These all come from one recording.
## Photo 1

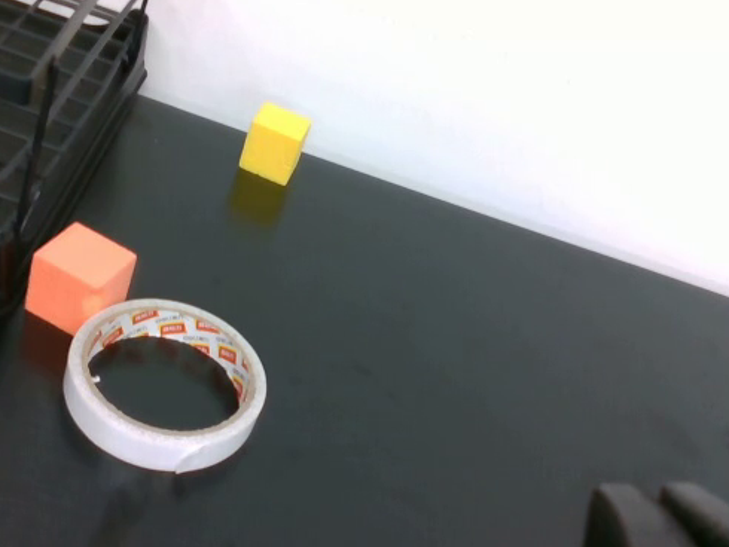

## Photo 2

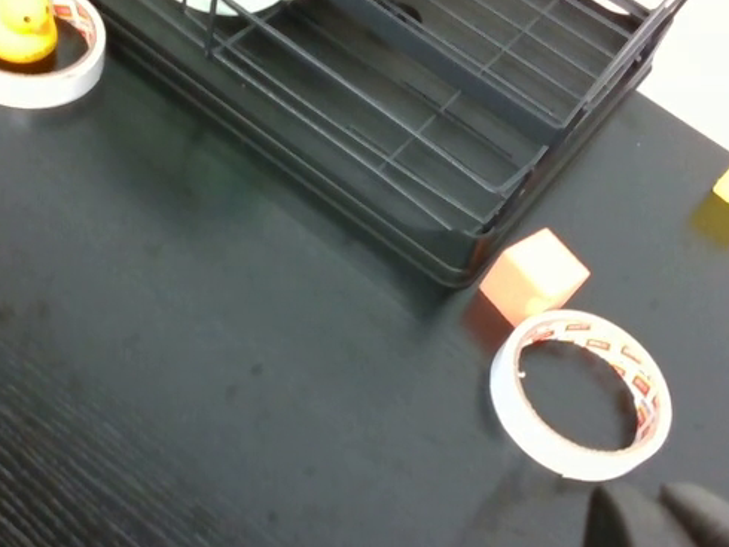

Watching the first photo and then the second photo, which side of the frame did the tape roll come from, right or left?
left
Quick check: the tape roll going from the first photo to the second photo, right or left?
right
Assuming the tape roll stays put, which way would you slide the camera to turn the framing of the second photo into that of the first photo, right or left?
right
